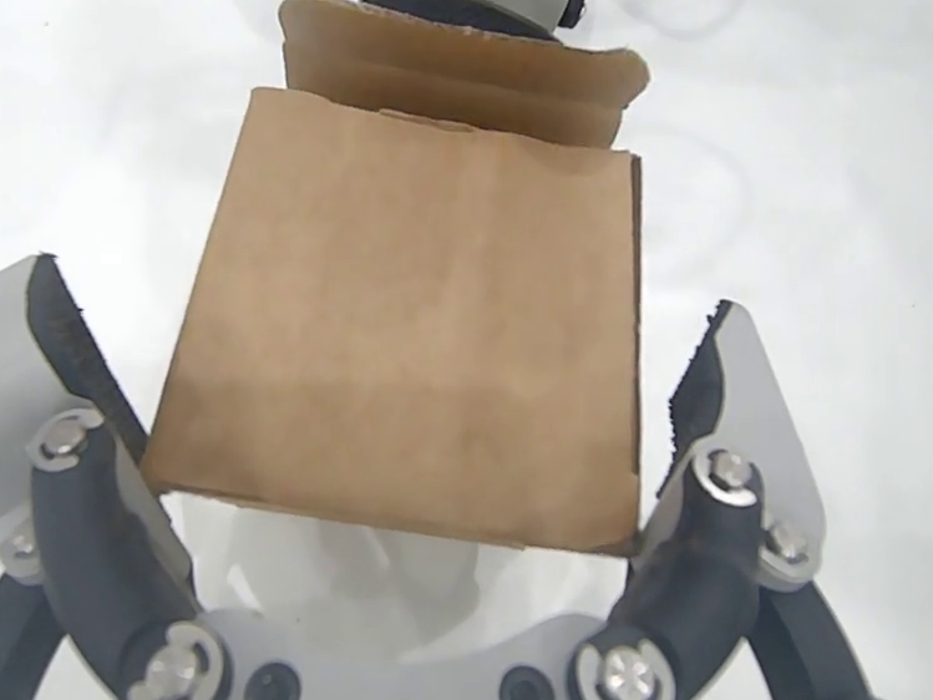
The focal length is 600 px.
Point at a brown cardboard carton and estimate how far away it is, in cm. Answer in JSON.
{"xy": [409, 339], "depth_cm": 10.8}
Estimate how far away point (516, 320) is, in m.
0.111
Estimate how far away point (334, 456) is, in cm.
9.9
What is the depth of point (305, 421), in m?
0.100
